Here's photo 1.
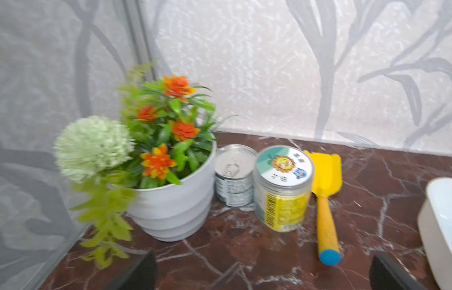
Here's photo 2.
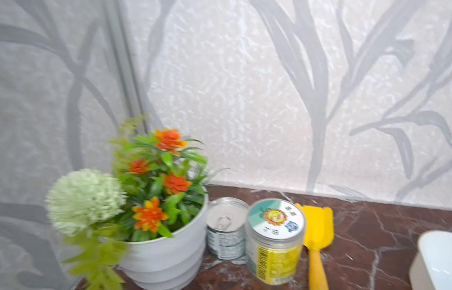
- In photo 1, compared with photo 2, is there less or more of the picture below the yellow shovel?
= more
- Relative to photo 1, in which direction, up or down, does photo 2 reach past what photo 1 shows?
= up
